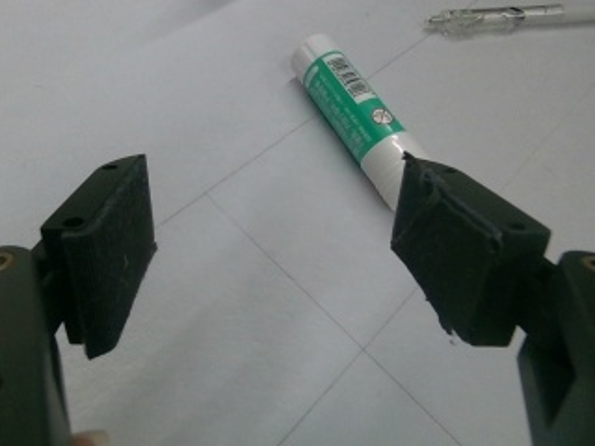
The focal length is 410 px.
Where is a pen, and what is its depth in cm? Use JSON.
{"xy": [460, 23], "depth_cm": 25.7}
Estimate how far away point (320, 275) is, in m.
0.167
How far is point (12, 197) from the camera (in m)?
0.171
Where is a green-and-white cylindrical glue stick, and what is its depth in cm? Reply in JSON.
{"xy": [376, 140], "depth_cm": 17.6}
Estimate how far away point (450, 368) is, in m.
0.152
